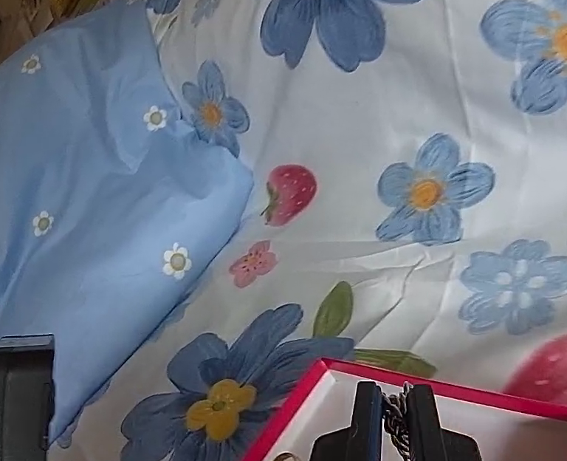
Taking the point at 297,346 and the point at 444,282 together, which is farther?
the point at 297,346

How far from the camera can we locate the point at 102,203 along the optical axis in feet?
2.441

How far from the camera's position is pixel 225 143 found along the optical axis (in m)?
0.775

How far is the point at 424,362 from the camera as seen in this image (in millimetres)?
361

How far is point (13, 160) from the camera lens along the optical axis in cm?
71.5

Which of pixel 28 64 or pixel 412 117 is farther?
pixel 28 64

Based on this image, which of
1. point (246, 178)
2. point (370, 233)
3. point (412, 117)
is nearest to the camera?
point (412, 117)

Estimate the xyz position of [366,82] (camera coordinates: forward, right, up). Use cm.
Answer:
(50.8, 9.1, 17.5)

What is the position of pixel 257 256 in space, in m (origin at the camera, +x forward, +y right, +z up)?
(0.639, -0.037, -0.036)

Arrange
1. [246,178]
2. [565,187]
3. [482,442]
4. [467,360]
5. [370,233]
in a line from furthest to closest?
[246,178] > [370,233] > [565,187] > [467,360] > [482,442]

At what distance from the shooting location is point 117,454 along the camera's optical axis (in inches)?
17.62

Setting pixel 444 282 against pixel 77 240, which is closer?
pixel 444 282

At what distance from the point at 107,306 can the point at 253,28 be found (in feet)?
1.431

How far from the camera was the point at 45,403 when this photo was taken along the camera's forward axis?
0.426 feet

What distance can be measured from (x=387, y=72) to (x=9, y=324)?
0.663 m

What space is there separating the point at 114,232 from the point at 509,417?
606 millimetres

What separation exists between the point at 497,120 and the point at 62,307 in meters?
0.620

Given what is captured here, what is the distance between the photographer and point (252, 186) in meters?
0.746

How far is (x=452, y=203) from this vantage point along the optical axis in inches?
18.01

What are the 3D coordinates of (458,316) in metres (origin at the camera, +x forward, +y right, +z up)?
(0.384, 0.157, -0.077)

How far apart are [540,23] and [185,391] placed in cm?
52.6

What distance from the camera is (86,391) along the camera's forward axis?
57.6 cm

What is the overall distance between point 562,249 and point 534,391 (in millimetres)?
147
